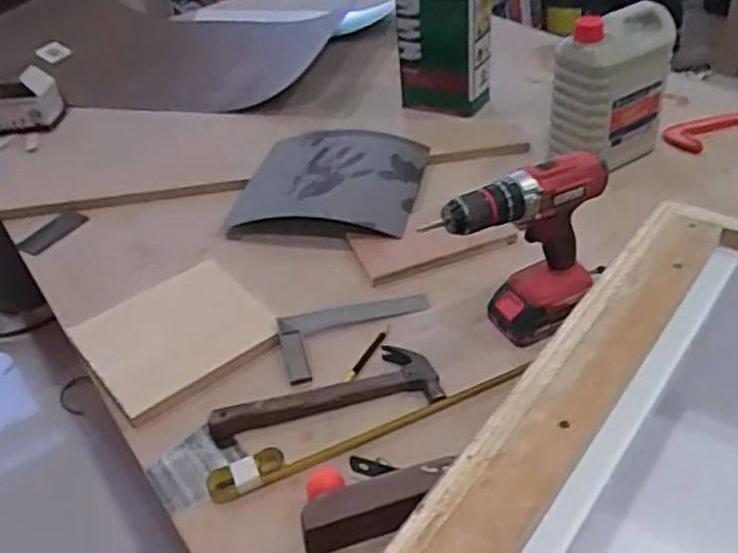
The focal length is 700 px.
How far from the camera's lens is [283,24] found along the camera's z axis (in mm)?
2173

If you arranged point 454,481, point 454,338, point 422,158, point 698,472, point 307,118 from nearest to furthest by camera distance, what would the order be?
point 454,481
point 698,472
point 454,338
point 422,158
point 307,118

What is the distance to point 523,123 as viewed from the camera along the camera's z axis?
4.019 feet

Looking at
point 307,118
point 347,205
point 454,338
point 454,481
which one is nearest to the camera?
point 454,481

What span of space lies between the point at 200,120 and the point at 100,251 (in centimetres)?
48.1

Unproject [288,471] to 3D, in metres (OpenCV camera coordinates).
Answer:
(-0.085, 0.206, 0.735)

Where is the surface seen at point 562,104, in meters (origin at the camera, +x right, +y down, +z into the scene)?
(0.304, -0.269, 1.092)

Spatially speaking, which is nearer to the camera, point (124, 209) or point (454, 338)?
point (454, 338)

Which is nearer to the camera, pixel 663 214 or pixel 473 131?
pixel 663 214

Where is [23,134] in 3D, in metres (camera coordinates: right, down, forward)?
(-0.791, -0.324, 1.593)

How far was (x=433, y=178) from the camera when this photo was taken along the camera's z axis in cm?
121.4

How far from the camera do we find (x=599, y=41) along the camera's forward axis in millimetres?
1009

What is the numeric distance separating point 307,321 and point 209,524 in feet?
0.94

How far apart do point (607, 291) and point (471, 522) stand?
229mm

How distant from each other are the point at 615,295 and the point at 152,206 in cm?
92.6

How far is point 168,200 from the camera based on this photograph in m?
1.26

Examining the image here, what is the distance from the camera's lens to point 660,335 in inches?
20.50

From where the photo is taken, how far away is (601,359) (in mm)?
492

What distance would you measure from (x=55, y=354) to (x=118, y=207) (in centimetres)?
120.0

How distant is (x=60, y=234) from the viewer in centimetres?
121.1

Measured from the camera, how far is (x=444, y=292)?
934mm

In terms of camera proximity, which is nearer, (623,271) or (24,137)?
(623,271)

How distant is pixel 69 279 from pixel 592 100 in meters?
0.85
